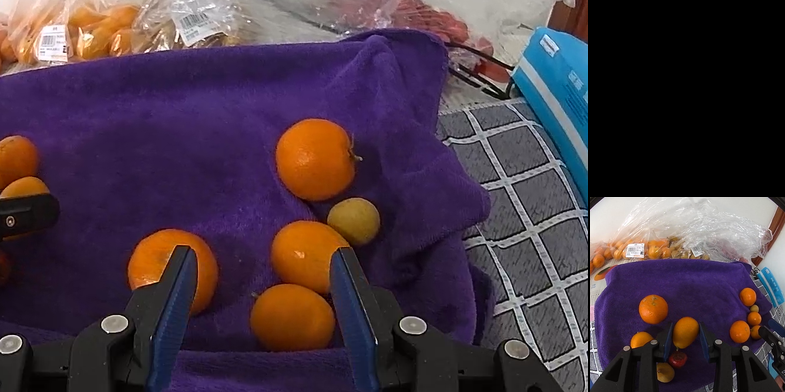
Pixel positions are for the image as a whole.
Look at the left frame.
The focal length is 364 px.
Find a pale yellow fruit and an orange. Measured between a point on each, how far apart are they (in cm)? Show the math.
Pale yellow fruit: at (354, 221), depth ≈ 16.2 cm
Orange: at (153, 255), depth ≈ 14.5 cm
Offset in the image plane ≈ 8.9 cm
Depth offset = 16.2 - 14.5 = 1.7 cm
Distance = √(offset in the image plane² + depth offset²) = √(8.9² + 1.7²) = 9.1 cm
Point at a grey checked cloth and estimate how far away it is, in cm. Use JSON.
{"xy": [551, 263], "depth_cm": 14.7}
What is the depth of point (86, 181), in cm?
21.1
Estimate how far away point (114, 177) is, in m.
0.212
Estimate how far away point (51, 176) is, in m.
0.214
